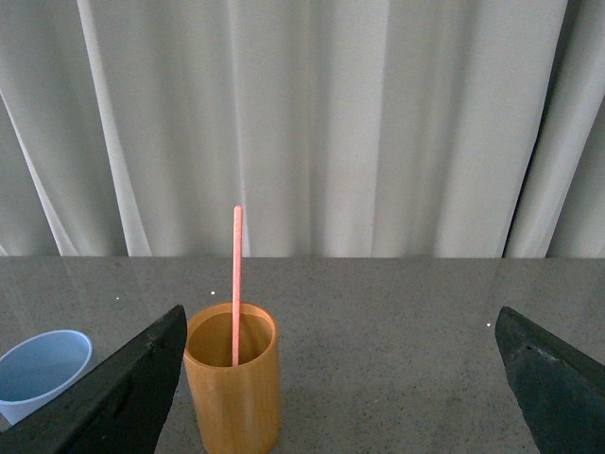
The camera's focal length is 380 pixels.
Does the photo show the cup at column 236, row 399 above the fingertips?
Nope
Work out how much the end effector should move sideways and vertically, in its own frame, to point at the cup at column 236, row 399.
Left: 6.1 centimeters, down: 20.0 centimeters
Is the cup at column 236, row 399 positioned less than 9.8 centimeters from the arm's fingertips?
Nope
